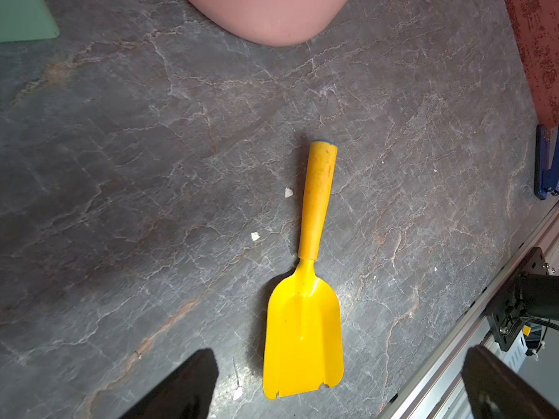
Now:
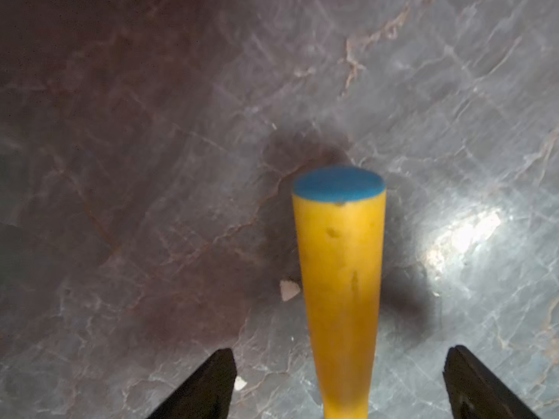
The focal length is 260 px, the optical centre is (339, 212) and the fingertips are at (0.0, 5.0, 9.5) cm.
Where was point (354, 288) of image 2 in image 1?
[329, 172]
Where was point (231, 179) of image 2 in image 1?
[275, 142]
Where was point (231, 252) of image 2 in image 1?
[268, 170]
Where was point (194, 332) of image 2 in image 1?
[241, 203]
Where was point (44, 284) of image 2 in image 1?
[167, 158]
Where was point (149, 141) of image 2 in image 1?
[247, 118]
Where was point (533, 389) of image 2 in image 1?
[373, 258]
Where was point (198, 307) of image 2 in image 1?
[246, 191]
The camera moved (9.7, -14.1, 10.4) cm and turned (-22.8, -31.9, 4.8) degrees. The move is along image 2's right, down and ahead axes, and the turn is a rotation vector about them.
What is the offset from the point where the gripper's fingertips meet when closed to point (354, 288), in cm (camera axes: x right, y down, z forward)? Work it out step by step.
Same point in image 1: (329, 172)
Lens distortion: small
With the camera's turn undone = (329, 172) rotated by (22.8, 31.9, -4.8) degrees = (492, 26)
Parallax in y = 26 - 288 = -262 px
Pixels from centre = 26 - 212 = -186 px
Depth = (focal length * move down - pixels from centre * move ahead) / parallax = (260 * (-14.1) - (-186) * 10.4) / (-262) = (-3666 - (-1934.4)) / (-262) = -1731.6 / (-262) = 6.6 cm
Right of the camera = (x - centre x) * depth / focal length = (354 - 339) * 6.6 / 260 = 0.4 cm
Down from the camera = (y - centre y) * depth / focal length = (288 - 212) * 6.6 / 260 = 1.9 cm
Offset = (right, down, depth) - fingertips = (0.4, 1.9, 6.6) - (0.0, 5.0, 9.5) = (0.4, -3.1, -2.9) cm
Is that point where the fingertips would close? no
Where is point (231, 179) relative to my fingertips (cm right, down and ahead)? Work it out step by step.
Same point in image 1: (275, 142)
Lens distortion: small
With the camera's turn undone = (275, 142) rotated by (22.8, 31.9, -4.8) degrees = (416, 6)
Parallax in x = 416 - 231 = 185 px
Pixels from centre = 416 - 339 = 77 px
Depth = (focal length * move right - pixels from centre * move ahead) / parallax = (260 * 9.7 - 77 * 10.4) / 185 = (2522 - 800.8) / 185 = 1721.2 / 185 = 9.3 cm
Right of the camera = (x - centre x) * depth / focal length = (231 - 339) * 9.3 / 260 = -3.9 cm
Down from the camera = (y - centre y) * depth / focal length = (179 - 212) * 9.3 / 260 = -1.2 cm
Offset = (right, down, depth) - fingertips = (-3.9, -1.2, 9.3) - (0.0, 5.0, 9.5) = (-3.9, -6.2, -0.2) cm
Is that point where the fingertips would close? no
